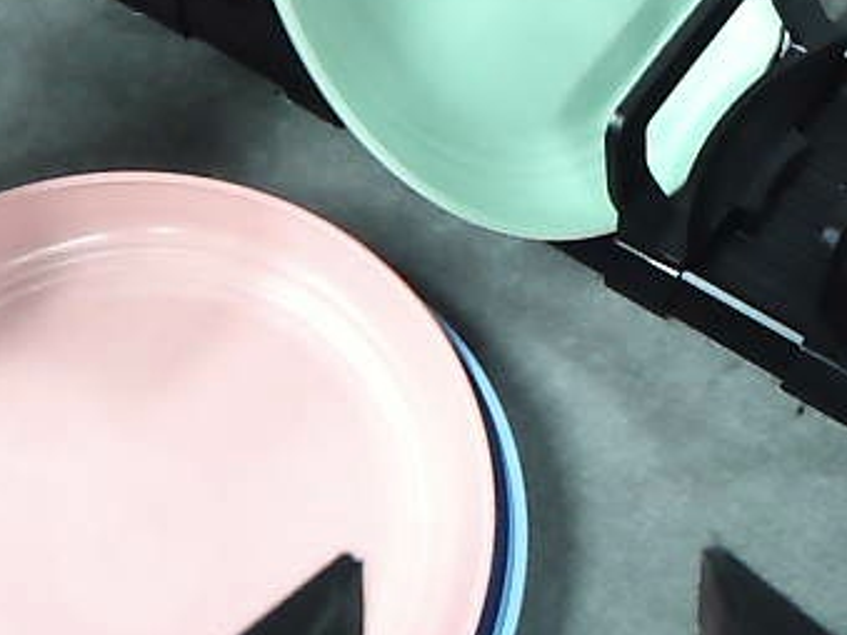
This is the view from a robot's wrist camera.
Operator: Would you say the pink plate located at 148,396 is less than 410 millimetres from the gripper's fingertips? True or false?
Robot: true
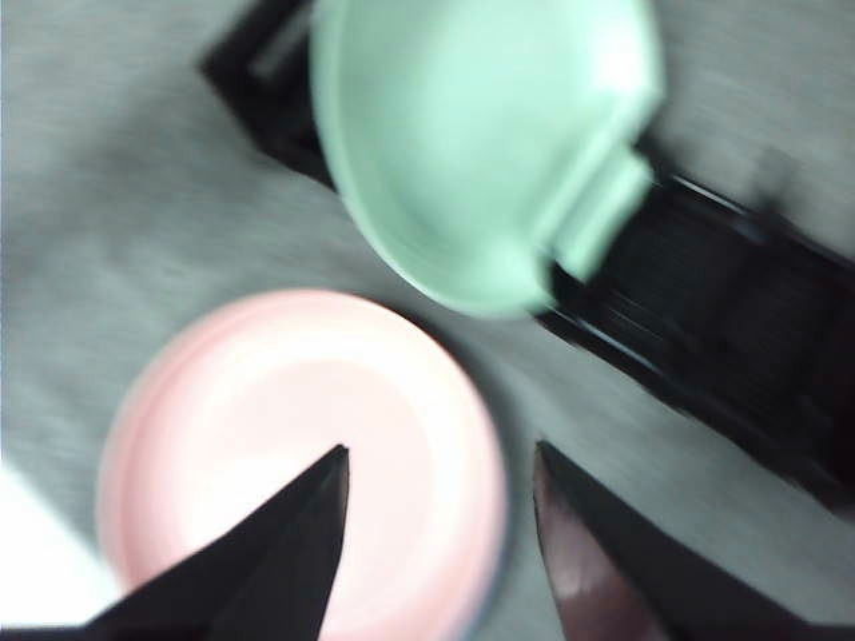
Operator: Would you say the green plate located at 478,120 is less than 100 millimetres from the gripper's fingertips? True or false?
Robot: false
